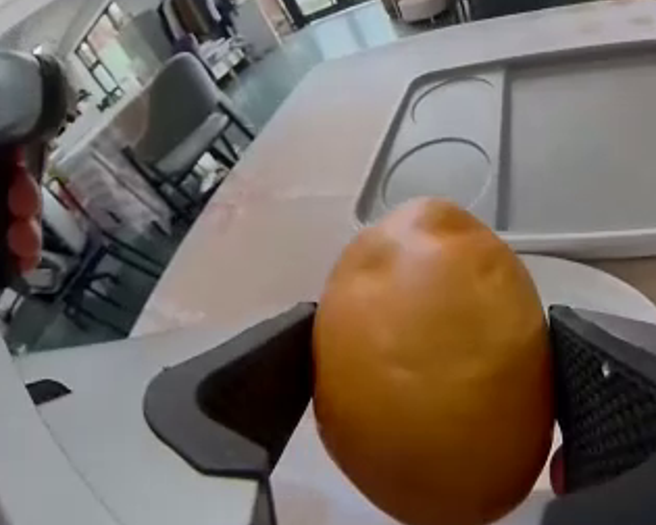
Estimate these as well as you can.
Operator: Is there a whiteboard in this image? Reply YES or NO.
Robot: NO.
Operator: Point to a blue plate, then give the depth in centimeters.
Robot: I can't spot any blue plate.
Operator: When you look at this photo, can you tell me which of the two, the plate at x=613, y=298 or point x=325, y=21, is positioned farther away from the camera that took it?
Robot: That would be point x=325, y=21.
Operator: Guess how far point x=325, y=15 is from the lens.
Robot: Somewhere near 350 cm.
